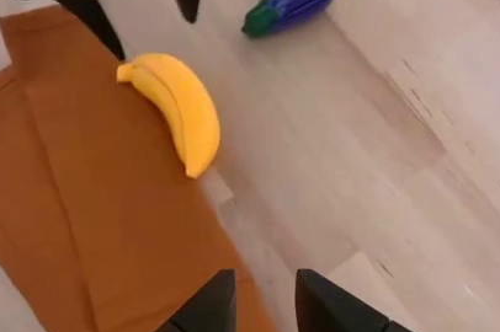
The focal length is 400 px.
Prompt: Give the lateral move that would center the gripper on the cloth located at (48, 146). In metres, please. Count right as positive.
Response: -0.142

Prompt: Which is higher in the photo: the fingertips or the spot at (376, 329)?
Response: the fingertips

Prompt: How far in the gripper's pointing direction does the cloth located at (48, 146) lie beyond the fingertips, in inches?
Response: 7.2

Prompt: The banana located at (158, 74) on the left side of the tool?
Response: yes

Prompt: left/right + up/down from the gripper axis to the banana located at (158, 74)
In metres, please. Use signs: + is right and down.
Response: -0.062, -0.052

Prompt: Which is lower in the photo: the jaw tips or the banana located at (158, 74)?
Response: the jaw tips

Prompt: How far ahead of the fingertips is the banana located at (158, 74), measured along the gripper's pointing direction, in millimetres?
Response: 186

